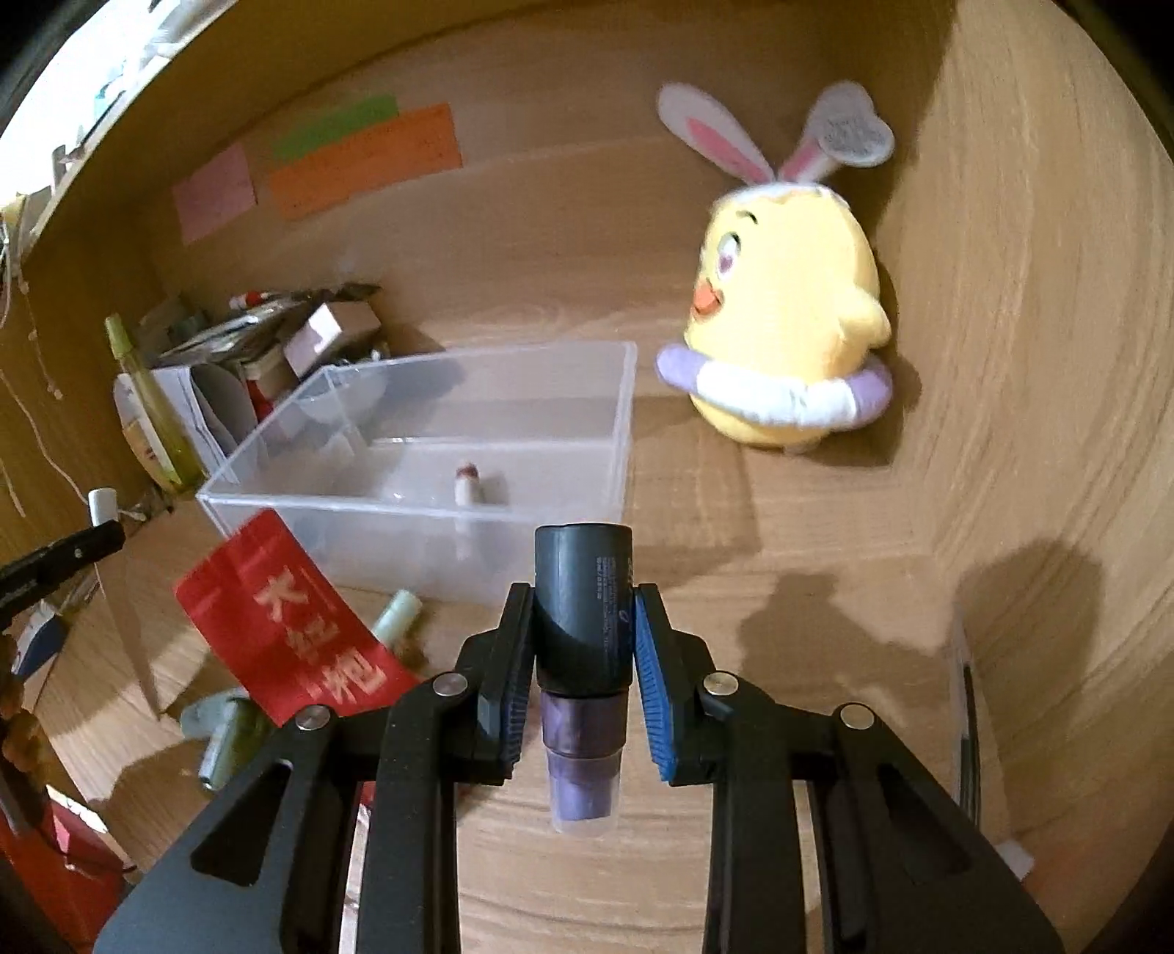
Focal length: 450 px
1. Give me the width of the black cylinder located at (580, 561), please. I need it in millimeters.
23 mm.
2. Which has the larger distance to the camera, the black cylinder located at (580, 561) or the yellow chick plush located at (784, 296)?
The yellow chick plush.
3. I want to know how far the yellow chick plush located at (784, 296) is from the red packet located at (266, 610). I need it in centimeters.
28.0 cm.
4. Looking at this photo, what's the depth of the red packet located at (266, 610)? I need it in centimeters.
12.9 cm.
